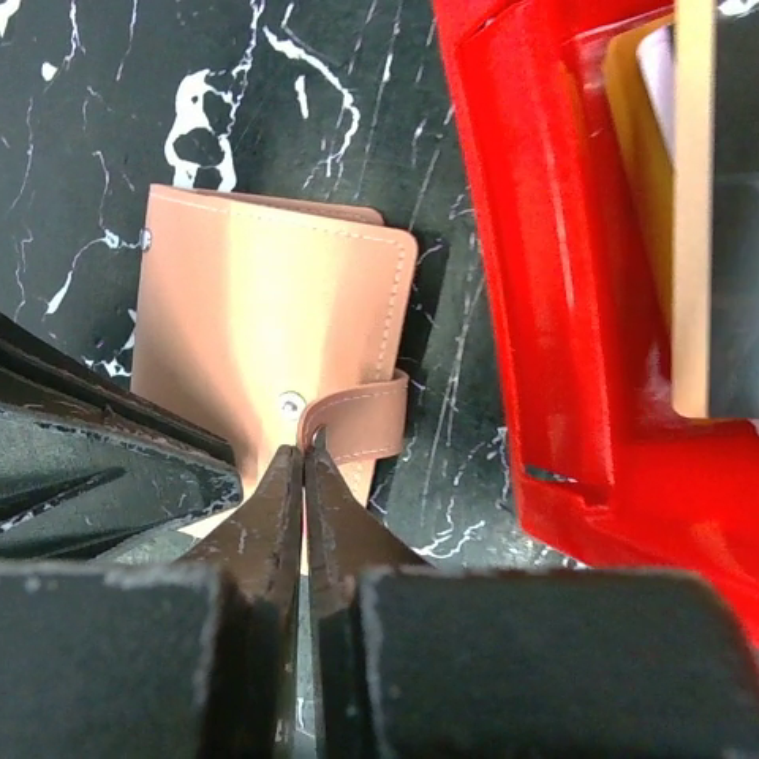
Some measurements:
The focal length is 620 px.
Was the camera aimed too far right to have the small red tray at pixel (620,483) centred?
no

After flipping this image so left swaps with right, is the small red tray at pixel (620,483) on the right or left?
left

